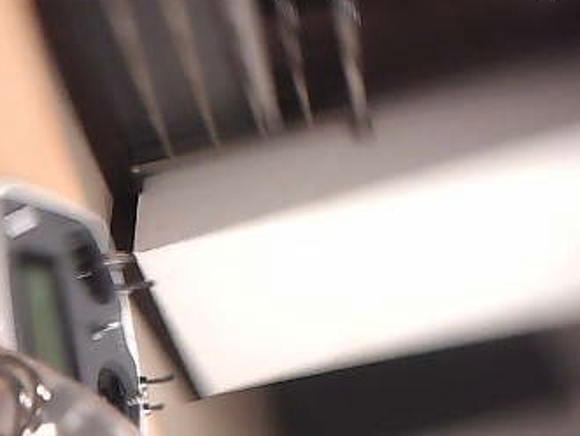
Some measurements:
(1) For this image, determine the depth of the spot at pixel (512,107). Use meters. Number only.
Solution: 3.22
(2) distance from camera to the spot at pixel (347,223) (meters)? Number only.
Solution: 3.28
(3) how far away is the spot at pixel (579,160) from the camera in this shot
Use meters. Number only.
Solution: 3.24
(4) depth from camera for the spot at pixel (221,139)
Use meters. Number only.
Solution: 3.61
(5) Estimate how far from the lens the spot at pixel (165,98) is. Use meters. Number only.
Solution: 3.47
